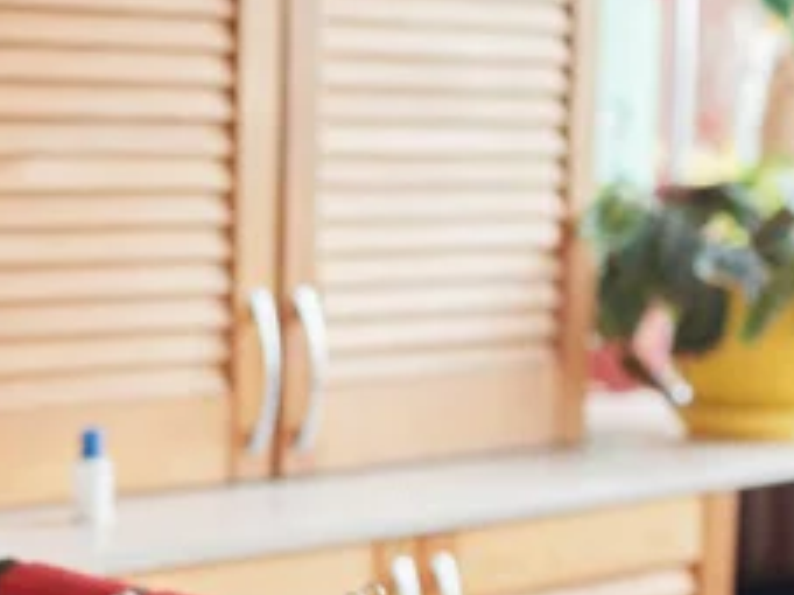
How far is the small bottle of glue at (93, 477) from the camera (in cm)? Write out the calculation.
Endpoints: (95, 426), (95, 530)
True size ~ 10.0 cm
Apparent size = 530 - 426 = 104 px
Focal length ~ 1990 px
Depth = focal length * true size / apparent size = 1990 * 10.0 / 104 = 191.3 cm
